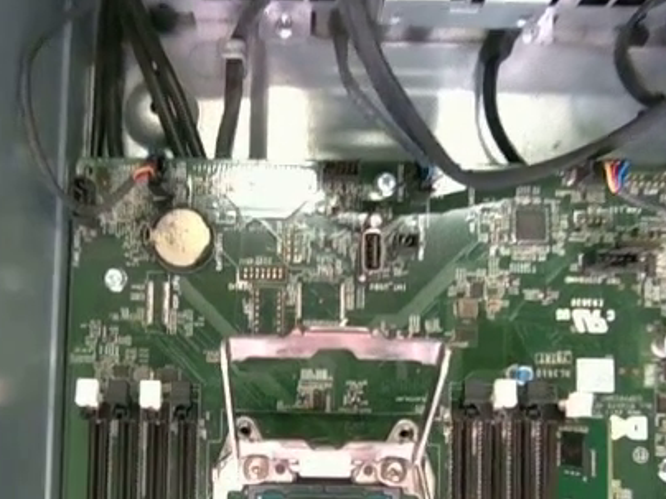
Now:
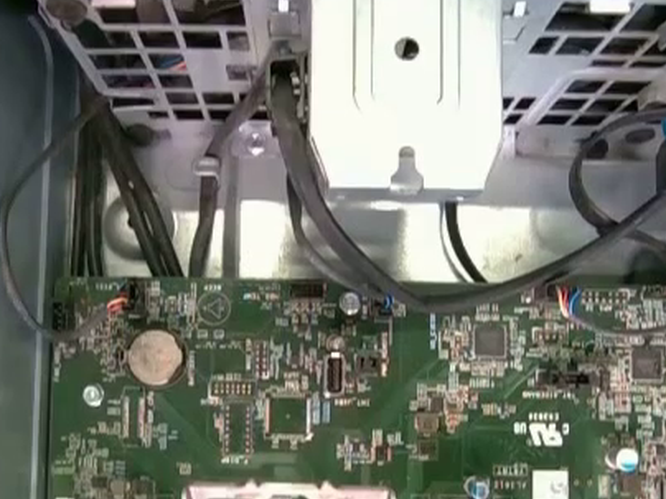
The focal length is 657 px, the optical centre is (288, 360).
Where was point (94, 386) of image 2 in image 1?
[117, 269]
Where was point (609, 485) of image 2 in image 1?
[655, 373]
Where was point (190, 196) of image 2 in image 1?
[214, 84]
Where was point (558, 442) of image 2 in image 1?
[602, 329]
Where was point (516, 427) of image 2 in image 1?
[559, 313]
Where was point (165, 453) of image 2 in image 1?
[191, 340]
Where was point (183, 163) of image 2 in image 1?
[208, 51]
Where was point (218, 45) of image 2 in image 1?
out of view
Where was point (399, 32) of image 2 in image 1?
out of view
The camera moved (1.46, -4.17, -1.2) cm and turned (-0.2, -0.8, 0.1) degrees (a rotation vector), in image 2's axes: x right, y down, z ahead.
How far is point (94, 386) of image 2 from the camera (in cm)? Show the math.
Match in image 1: (117, 269)
Lens distortion: small
Corrected for the turn = (117, 269) rotated by (0.2, 0.8, -0.1) degrees = (127, 267)
Shift in y = 267 - 386 = -119 px
Pixels from centre = 267 - 360 = -93 px
Depth = (focal length * move down - pixels from centre * move ahead) / shift = (657 * (-4.17) - (-93) * (-1.2)) / (-119) = (-2739.69 - 111.6) / (-119) = -2851.29 / (-119) = 24.0 cm
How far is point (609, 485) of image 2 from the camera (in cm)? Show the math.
Match in image 1: (655, 373)
Lens distortion: small
Corrected for the turn = (655, 373) rotated by (0.2, 0.8, -0.1) degrees = (667, 370)
Shift in y = 370 - 485 = -115 px
Pixels from centre = 370 - 360 = 10 px
Depth = (focal length * move down - pixels from centre * move ahead) / shift = (657 * (-4.17) - 10 * (-1.2)) / (-115) = (-2739.69 - (-12)) / (-115) = -2727.69 / (-115) = 23.7 cm
